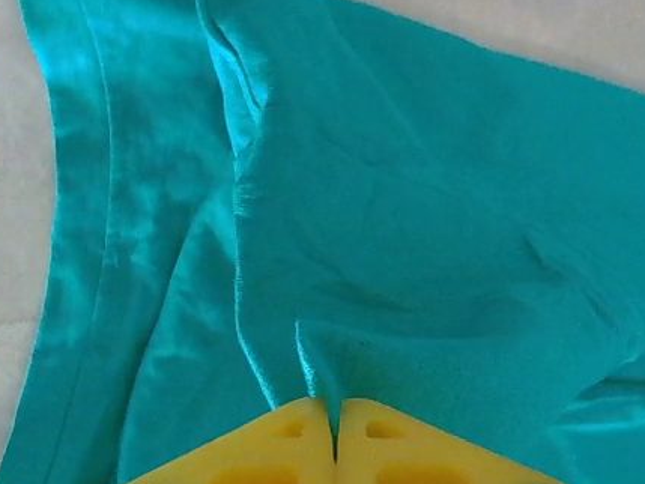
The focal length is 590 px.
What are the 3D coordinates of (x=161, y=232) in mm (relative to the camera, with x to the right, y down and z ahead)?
(-53, -3, 195)

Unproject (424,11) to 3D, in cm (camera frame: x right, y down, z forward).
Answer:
(3.6, -8.2, 20.4)

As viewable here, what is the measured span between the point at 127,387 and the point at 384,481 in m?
0.157

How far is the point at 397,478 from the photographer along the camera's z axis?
7.3cm

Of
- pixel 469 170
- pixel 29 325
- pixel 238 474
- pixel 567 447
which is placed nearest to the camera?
pixel 238 474

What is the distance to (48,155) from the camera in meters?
0.180

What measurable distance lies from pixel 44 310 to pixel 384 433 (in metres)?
0.149

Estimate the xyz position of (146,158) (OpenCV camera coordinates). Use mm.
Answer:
(-56, -27, 187)

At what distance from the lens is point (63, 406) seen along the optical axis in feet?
0.663

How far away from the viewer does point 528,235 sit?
0.229 metres

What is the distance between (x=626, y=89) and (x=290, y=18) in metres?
0.152

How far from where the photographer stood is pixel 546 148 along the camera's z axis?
23.2cm

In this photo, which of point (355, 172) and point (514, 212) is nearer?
point (355, 172)

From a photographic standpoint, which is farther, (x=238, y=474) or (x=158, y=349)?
(x=158, y=349)

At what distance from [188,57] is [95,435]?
0.132 meters

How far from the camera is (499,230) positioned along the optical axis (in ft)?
0.734

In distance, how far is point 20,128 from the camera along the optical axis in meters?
0.175

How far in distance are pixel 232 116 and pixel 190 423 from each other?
110mm

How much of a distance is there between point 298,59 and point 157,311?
3.81 inches

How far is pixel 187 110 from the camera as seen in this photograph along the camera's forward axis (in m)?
0.185

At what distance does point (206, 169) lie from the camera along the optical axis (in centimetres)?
19.3

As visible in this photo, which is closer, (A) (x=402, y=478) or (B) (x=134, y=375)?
(A) (x=402, y=478)

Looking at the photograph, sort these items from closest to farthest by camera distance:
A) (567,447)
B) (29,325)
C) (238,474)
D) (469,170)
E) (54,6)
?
1. (238,474)
2. (54,6)
3. (29,325)
4. (469,170)
5. (567,447)
